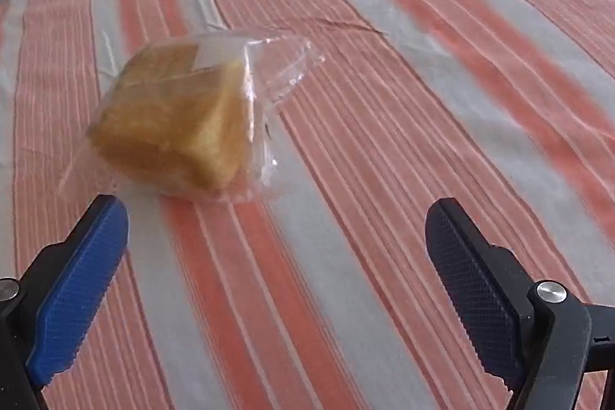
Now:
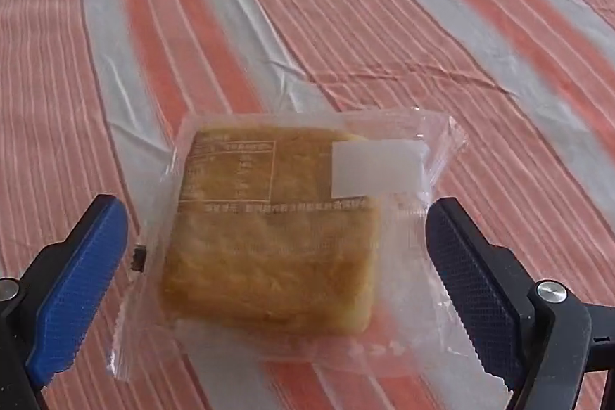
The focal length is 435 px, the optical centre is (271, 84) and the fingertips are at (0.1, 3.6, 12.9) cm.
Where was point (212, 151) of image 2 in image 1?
[139, 59]
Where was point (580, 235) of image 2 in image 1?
[431, 134]
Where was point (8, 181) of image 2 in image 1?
[26, 113]
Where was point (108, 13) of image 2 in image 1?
[106, 4]
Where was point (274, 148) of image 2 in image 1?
[172, 52]
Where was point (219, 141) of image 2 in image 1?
[145, 54]
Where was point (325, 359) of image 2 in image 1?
[199, 194]
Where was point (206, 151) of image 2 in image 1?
[136, 60]
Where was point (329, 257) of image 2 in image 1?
[185, 103]
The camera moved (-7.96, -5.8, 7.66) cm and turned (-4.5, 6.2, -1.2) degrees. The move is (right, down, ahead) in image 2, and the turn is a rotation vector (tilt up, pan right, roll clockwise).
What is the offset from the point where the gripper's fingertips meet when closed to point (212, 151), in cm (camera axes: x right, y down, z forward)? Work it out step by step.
Same point in image 1: (139, 59)
Lens distortion: small
Corrected for the turn = (139, 59) rotated by (4.5, -6.2, 1.2) degrees = (85, 19)
Disparity in y = 19 − 151 = -132 px
Pixels from centre = 19 − 84 = -65 px
Depth = (focal length × move down − pixels from centre × move ahead) / disparity = (435 × (-5.8) − (-65) × 7.66) / (-132) = (-2523 − (-497.9)) / (-132) = -2025.1 / (-132) = 15.3 cm
Right of the camera = (x − centre x) × depth / focal length = (212 − 271) × 15.3 / 435 = -2.1 cm
Down from the camera = (y − centre y) × depth / focal length = (151 − 84) × 15.3 / 435 = 2.4 cm
Offset = (right, down, depth) − fingertips = (-2.1, 2.4, 15.3) − (0.1, 3.6, 12.9) = (-2.2, -1.2, 2.4) cm
Between the fingers? no
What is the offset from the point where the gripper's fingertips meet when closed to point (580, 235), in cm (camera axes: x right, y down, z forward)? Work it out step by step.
Same point in image 1: (431, 134)
Lens distortion: too large to triangulate
Depth by eye ≈ 15.1 cm
Right of the camera ≈ 13.9 cm
Down from the camera ≈ 6.8 cm
Offset = (right, down, depth) − fingertips = (13.9, 6.8, 15.1) − (0.1, 3.6, 12.9) = (13.8, 3.2, 2.2) cm
Between the fingers? no
